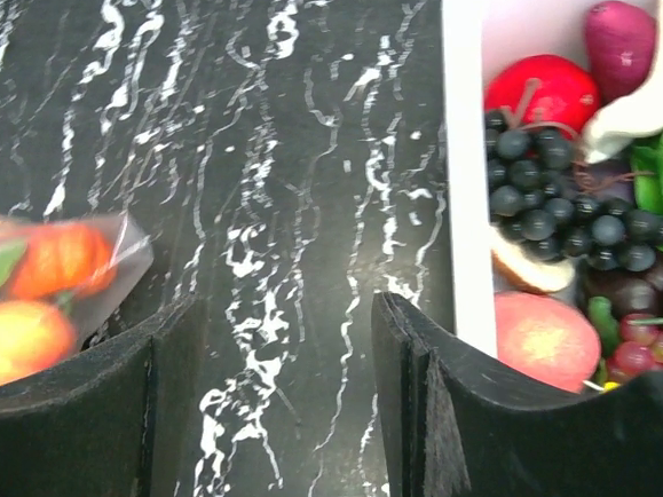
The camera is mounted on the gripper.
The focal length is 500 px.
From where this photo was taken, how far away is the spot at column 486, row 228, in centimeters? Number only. 23.7
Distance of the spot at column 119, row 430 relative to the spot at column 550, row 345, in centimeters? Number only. 26.7
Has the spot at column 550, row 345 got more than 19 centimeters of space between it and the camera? yep
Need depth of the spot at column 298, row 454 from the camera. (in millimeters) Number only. 376
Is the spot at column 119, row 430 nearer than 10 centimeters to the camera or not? yep
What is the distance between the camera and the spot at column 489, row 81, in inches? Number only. 13.4
